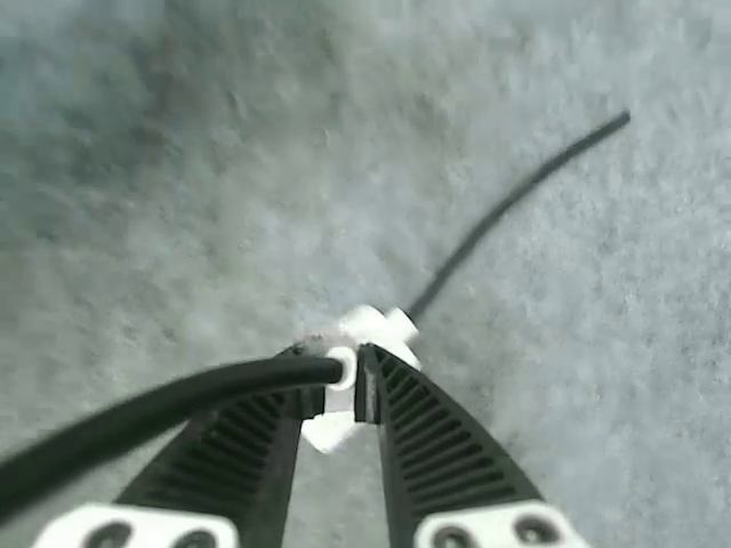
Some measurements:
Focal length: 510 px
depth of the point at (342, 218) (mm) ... 195
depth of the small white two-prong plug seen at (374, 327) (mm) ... 199
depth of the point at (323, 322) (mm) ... 198
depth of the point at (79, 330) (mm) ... 174
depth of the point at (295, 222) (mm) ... 190
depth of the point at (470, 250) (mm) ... 212
